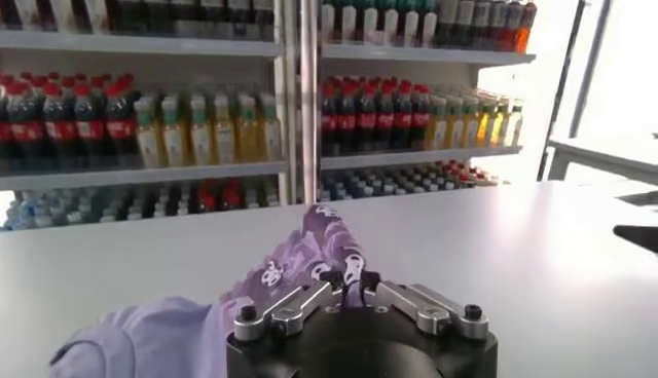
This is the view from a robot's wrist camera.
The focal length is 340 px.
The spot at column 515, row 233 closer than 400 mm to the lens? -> no
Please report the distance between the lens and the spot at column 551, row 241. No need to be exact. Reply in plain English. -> 527 mm, roughly.
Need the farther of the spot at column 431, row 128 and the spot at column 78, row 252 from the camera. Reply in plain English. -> The spot at column 431, row 128 lies farther out.
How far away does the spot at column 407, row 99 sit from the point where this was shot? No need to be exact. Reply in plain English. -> It's 1190 mm away.
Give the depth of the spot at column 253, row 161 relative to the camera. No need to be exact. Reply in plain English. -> 1098 mm.
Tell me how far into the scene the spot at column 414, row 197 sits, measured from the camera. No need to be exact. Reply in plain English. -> Estimated at 667 mm.
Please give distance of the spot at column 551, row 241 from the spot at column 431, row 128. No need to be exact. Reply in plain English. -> I get 802 mm.
